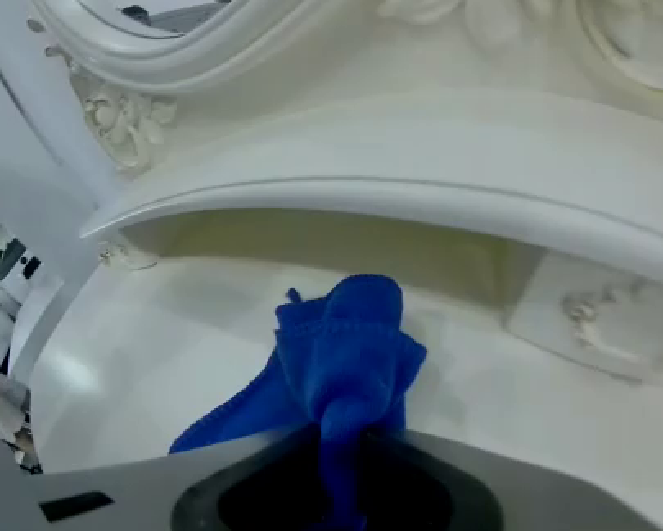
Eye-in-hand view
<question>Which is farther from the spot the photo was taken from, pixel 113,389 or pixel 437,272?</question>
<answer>Of the two, pixel 113,389 and pixel 437,272, the farther is pixel 113,389.</answer>
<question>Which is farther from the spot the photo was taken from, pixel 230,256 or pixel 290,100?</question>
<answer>Of the two, pixel 230,256 and pixel 290,100, the farther is pixel 230,256.</answer>
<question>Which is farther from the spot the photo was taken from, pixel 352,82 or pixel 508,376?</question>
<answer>Of the two, pixel 352,82 and pixel 508,376, the farther is pixel 352,82.</answer>
